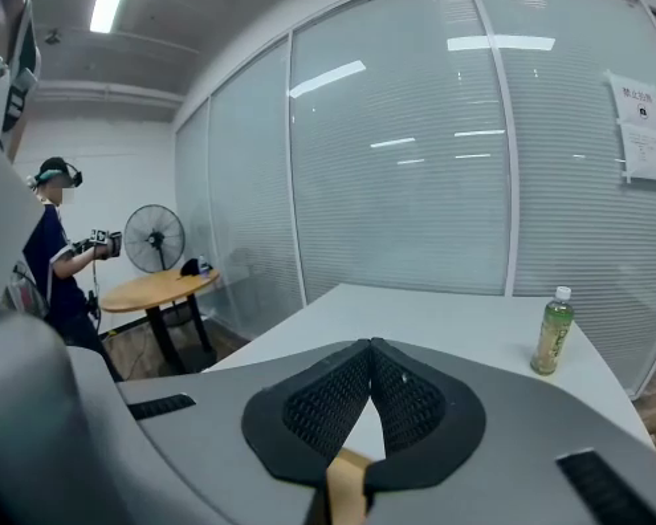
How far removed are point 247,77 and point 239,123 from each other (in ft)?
1.25

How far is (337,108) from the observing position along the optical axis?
836mm

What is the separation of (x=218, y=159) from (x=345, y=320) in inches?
65.99

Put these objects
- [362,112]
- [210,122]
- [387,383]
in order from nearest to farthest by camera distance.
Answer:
[387,383]
[362,112]
[210,122]

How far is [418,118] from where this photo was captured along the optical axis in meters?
0.65

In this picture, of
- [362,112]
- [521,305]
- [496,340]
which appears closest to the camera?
[496,340]

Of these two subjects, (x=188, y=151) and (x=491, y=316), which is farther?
(x=188, y=151)

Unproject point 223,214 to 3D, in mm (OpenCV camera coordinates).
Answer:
(-892, -390, 1615)

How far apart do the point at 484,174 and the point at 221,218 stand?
184.5cm

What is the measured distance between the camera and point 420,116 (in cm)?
63.9

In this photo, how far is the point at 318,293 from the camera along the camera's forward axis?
1194 mm

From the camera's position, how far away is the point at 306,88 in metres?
0.90

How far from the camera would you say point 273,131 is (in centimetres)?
109.6

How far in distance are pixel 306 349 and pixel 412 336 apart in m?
0.32

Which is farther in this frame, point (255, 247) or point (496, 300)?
point (255, 247)

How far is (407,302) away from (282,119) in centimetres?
120.8

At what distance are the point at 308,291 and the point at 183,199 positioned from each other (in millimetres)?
2062

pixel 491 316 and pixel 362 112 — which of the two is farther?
pixel 362 112

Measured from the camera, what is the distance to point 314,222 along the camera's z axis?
3.538 ft

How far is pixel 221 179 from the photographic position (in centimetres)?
153.1

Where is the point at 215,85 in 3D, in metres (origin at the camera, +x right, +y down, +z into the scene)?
(-1.139, -1.596, 1.403)

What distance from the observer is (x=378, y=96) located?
71.1cm

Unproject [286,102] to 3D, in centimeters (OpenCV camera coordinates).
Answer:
(-28.0, -92.7, 98.7)
